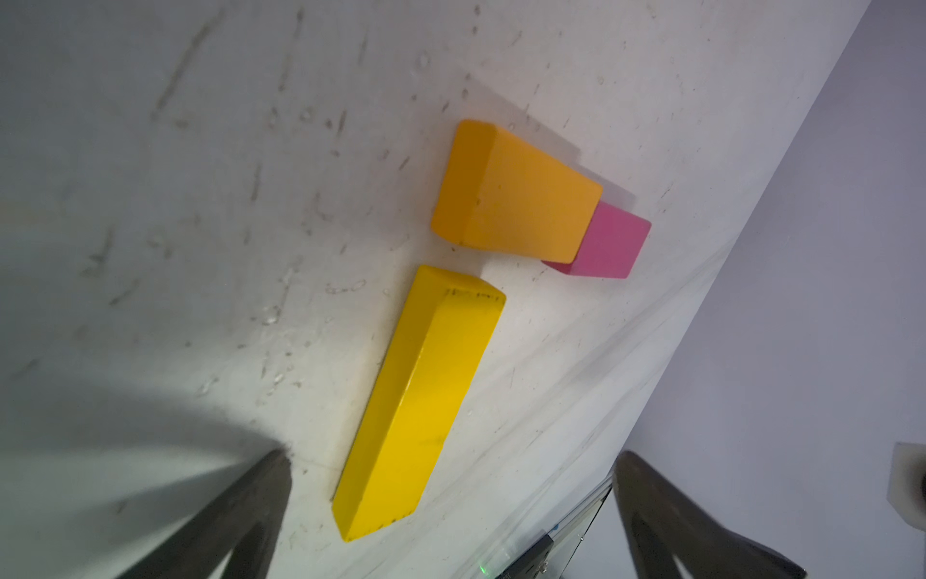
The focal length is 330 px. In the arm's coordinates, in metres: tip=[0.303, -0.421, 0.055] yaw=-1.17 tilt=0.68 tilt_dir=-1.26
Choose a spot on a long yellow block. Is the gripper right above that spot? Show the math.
Long yellow block: pixel (421, 401)
Where the gripper would land: (419, 423)
Error right in the image ≈ 0.001 m
Error up in the image ≈ 0.009 m
Image right, in the arm's axes = (cos(yaw), sin(yaw)) = (cos(-1.17), sin(-1.17)) = (0.390, -0.921)
Image up, in the arm's axes = (-sin(yaw), cos(yaw)) = (0.921, 0.390)
Move = error right · image right + error up · image up = 0.001 · (0.390, -0.921) + 0.009 · (0.921, 0.390) = (0.009, 0.003) m
New position = tip + move = (0.303, -0.421) + (0.009, 0.003) = (0.312, -0.418) m
Distance to move = √(0.009² + 0.003²) = 0.009 m
Lined up (within 0.02 m)? 0.009 < 0.02, so yes
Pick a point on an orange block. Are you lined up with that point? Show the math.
Orange block: pixel (521, 200)
Where the gripper would land: (419, 423)
Error right in the image ≈ 0.036 m
Error up in the image ≈ 0.065 m
Image right, in the arm's axes = (cos(yaw), sin(yaw)) = (cos(-1.17), sin(-1.17)) = (0.390, -0.921)
Image up, in the arm's axes = (-sin(yaw), cos(yaw)) = (0.921, 0.390)
Move = error right · image right + error up · image up = 0.036 · (0.390, -0.921) + 0.065 · (0.921, 0.390) = (0.074, -0.008) m
New position = tip + move = (0.303, -0.421) + (0.074, -0.008) = (0.377, -0.429) m
Distance to move = √(0.074² + (-0.008)²) = 0.074 m
Lined up (within 0.02 m)? 0.074 ≥ 0.02, so no
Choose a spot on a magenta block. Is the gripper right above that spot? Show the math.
Magenta block: pixel (609, 240)
Where the gripper would land: (419, 423)
Error right in the image ≈ 0.095 m
Error up in the image ≈ 0.038 m
Image right, in the arm's axes = (cos(yaw), sin(yaw)) = (cos(-1.17), sin(-1.17)) = (0.390, -0.921)
Image up, in the arm's axes = (-sin(yaw), cos(yaw)) = (0.921, 0.390)
Move = error right · image right + error up · image up = 0.095 · (0.390, -0.921) + 0.038 · (0.921, 0.390) = (0.072, -0.073) m
New position = tip + move = (0.303, -0.421) + (0.072, -0.073) = (0.375, -0.494) m
Distance to move = √(0.072² + (-0.073)²) = 0.103 m
Lined up (within 0.02 m)? 0.103 ≥ 0.02, so no
